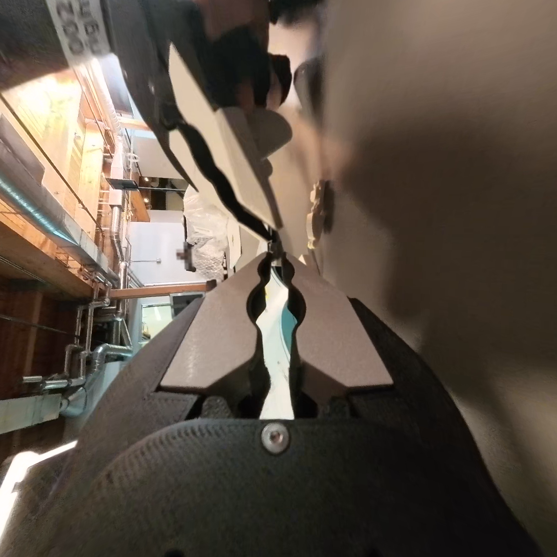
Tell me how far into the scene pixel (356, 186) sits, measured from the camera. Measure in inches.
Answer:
I'd say 4.9 in.
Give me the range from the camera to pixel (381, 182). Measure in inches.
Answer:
4.3 in or so.
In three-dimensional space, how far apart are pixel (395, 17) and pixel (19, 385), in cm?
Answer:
Around 459.8 cm.
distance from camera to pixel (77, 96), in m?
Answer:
Somewhere near 4.699 m.
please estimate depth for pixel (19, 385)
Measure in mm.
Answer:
Its depth is about 2941 mm.
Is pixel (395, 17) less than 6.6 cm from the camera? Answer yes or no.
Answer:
no
